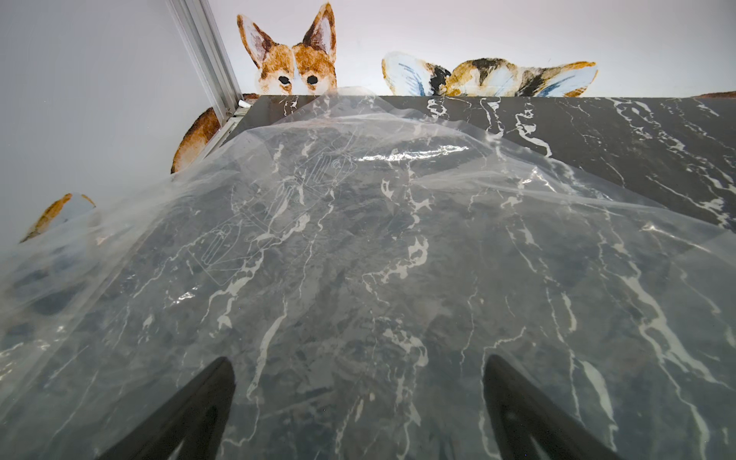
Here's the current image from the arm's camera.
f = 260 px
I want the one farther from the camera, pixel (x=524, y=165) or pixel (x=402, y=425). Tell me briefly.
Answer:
Pixel (x=524, y=165) is deeper.
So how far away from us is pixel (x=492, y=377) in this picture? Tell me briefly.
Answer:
About 9.0 cm.
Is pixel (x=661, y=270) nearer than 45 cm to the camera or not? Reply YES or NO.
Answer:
YES
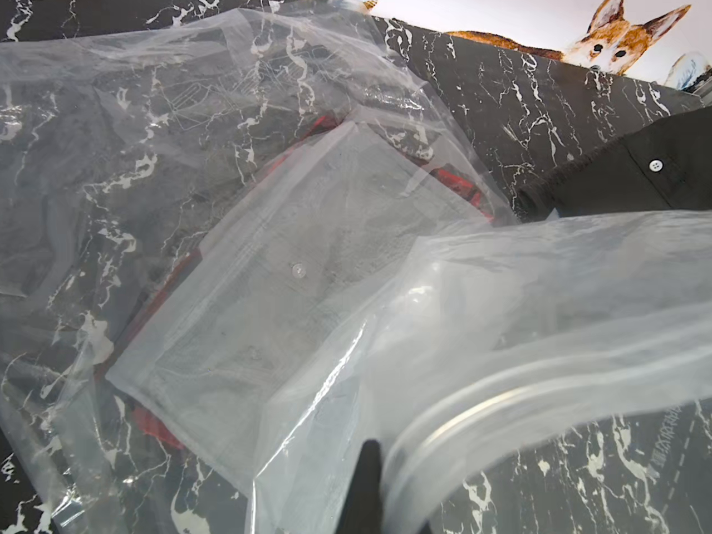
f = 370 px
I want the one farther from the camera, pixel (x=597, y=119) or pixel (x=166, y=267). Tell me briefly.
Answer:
Pixel (x=597, y=119) is deeper.
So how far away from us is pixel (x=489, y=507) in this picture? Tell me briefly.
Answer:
About 31.0 cm.
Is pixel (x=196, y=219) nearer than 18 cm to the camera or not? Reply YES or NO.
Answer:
NO
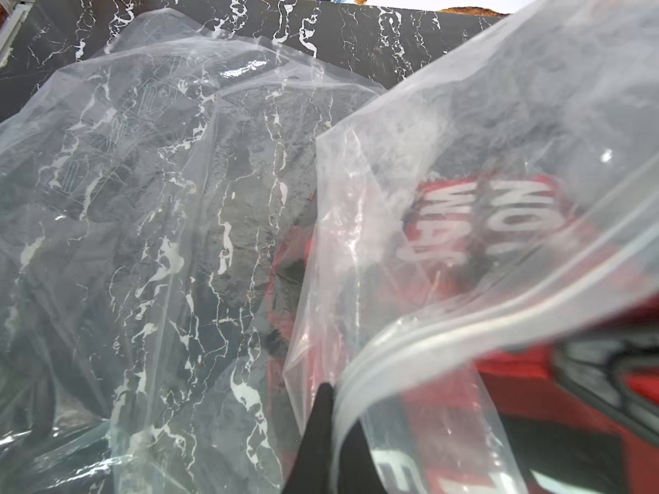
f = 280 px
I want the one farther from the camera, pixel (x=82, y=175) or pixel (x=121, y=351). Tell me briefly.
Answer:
Pixel (x=82, y=175) is deeper.
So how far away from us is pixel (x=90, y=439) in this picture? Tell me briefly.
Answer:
About 21.7 cm.
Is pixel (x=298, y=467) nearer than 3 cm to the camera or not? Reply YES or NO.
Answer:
NO
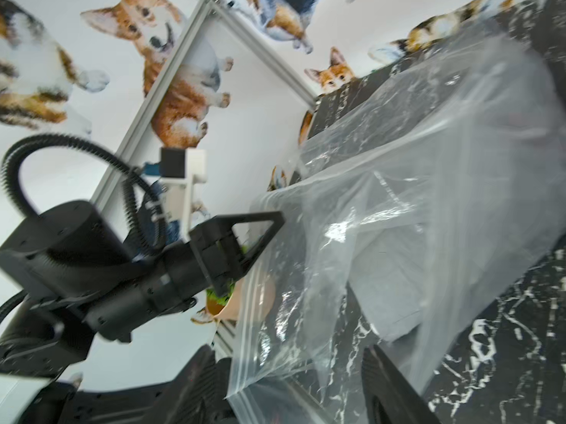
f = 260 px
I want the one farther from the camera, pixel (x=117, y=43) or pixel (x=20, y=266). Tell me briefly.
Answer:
Pixel (x=117, y=43) is deeper.
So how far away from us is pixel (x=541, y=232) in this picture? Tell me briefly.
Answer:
About 28.1 cm.
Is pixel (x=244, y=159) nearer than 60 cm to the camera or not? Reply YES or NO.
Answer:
NO
